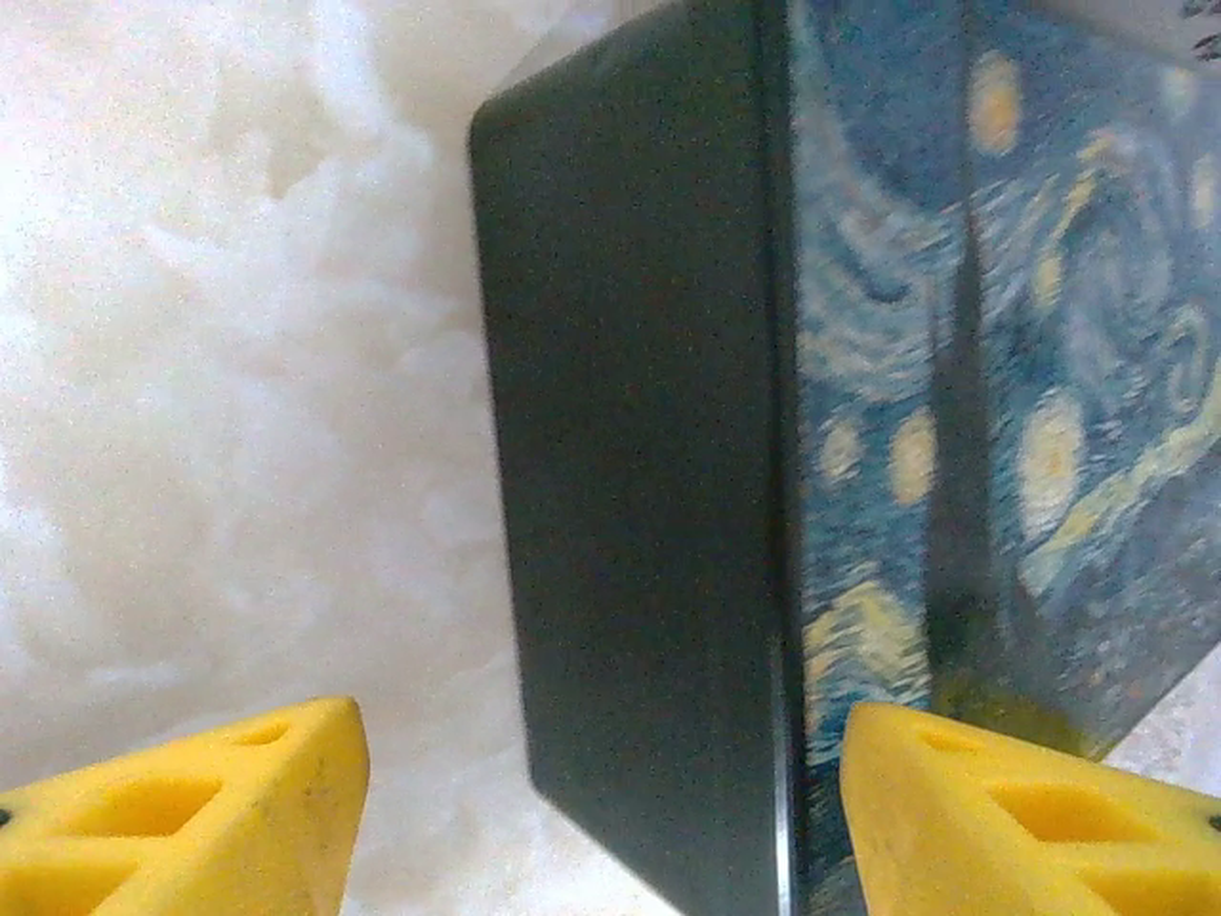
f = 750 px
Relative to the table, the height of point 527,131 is 1.0 inches.
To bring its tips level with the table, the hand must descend 3.3 inches.
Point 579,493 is 1.4 inches above the table.
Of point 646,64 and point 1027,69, point 1027,69 is higher.
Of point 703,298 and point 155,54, point 703,298 is higher.
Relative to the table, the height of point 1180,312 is 3.4 inches.
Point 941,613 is 3.4 inches above the table.
